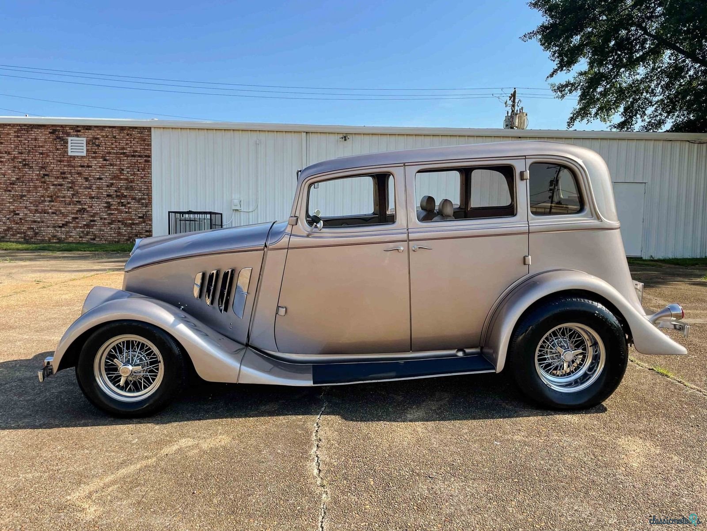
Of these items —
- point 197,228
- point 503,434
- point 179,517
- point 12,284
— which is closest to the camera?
point 179,517

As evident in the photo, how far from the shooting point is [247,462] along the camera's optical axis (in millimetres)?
2699

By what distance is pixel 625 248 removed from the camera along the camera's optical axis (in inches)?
565

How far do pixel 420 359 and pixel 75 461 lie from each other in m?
2.48

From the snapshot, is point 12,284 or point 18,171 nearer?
point 12,284

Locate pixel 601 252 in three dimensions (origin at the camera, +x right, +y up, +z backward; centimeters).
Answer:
(199, 11, -352)

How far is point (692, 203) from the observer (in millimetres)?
14648

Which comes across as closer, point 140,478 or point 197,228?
point 140,478

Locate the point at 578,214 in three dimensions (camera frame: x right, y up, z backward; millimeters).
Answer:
(1824, 414, -3555)

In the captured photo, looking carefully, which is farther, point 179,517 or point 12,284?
point 12,284

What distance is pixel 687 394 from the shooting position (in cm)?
371

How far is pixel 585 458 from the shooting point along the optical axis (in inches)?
108

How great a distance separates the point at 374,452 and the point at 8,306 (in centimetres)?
667

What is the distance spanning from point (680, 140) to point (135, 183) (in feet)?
59.1

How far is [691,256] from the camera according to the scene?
48.6 ft

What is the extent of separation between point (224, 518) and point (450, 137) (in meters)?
13.8

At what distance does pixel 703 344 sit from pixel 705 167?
12.8 metres

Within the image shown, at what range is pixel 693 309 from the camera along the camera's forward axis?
6.87m

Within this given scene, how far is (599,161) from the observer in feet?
12.0

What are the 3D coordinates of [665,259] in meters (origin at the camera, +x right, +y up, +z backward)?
(10.16, 0.18, -14.28)

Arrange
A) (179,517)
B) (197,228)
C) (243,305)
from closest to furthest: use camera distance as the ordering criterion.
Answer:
(179,517)
(243,305)
(197,228)

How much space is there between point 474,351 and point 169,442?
241cm

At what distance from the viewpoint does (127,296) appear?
3.51 m
